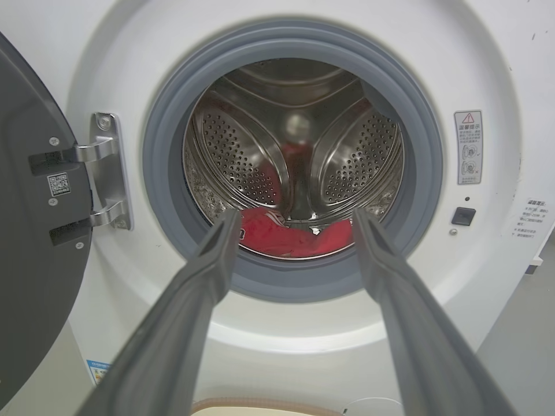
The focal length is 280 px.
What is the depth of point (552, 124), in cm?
26.9
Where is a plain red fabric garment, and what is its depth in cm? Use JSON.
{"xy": [269, 237], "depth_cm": 58.8}
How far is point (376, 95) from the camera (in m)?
0.336
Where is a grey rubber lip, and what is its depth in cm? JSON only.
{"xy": [319, 279], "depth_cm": 40.7}
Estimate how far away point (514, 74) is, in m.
0.251
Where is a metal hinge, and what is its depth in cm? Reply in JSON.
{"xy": [99, 153], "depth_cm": 29.4}
